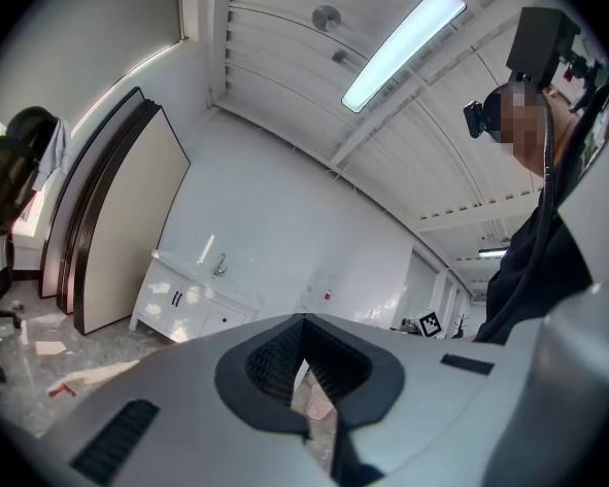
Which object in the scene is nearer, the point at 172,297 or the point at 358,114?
the point at 172,297

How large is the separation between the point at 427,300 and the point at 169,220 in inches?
197.99

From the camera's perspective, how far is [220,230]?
167.0 cm

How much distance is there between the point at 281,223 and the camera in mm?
1930

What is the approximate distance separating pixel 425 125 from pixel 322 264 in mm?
2035

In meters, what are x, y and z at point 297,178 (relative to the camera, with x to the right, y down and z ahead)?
(-0.100, -0.911, 2.068)

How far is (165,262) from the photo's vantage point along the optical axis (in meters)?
1.028

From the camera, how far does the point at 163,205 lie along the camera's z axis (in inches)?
51.21

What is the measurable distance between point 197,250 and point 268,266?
0.850 m

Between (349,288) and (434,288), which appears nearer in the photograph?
(349,288)

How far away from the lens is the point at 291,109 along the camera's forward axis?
64.06 inches

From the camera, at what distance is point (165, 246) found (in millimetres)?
1423

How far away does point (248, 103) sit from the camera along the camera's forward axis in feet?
5.523

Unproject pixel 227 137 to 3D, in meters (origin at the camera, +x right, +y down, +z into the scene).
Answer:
(-1.073, -1.477, 1.766)

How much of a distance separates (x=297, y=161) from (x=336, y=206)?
2.902 ft

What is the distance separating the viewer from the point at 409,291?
108.64 inches

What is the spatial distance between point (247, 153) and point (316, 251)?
1.635m

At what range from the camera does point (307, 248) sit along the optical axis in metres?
2.015

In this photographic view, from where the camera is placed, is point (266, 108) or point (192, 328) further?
point (266, 108)

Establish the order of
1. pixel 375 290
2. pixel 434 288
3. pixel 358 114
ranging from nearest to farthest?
pixel 358 114
pixel 375 290
pixel 434 288

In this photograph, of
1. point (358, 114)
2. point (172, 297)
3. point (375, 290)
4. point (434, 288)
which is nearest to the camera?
point (172, 297)

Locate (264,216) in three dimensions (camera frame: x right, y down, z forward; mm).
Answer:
(-497, -331, 1864)

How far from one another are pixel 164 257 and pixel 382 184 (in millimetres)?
2900
